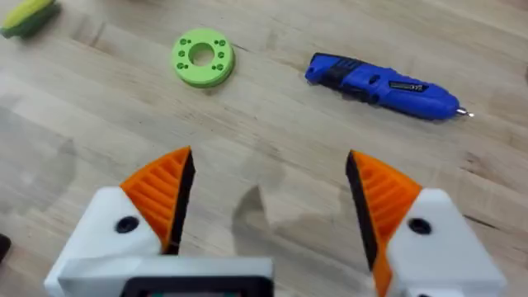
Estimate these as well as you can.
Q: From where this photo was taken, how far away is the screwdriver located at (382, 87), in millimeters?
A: Somewhere near 395mm.
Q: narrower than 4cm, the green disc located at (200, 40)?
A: Nope
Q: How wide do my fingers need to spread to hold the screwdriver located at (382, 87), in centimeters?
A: About 4.8cm across.
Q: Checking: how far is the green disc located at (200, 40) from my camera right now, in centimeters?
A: It's roughly 44.1cm from the lens.
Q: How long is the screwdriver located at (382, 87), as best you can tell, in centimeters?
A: around 22.2cm
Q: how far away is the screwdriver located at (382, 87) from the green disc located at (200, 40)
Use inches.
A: About 10.4in.
